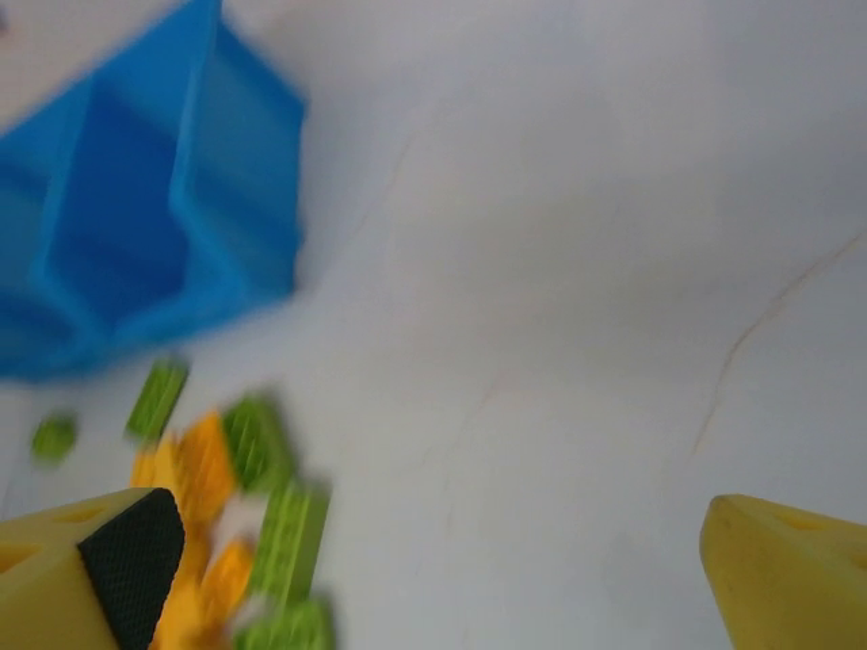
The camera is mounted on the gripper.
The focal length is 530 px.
If a tape measure were stretched from the lime-green rectangular plastic brick near column 285, row 562 to the green lego near column 149, row 419, which way would it unroll in the image, left or right? left
To widen the gap between the lime-green rectangular plastic brick near column 285, row 562 and the green lego near column 149, row 419 by moving only the lime-green rectangular plastic brick near column 285, row 562, should it be shoved right or left in the image? right
Which of the gripper's sides, left or right, faces the orange-yellow brick near column 203, row 457 from the wrist camera's view? left
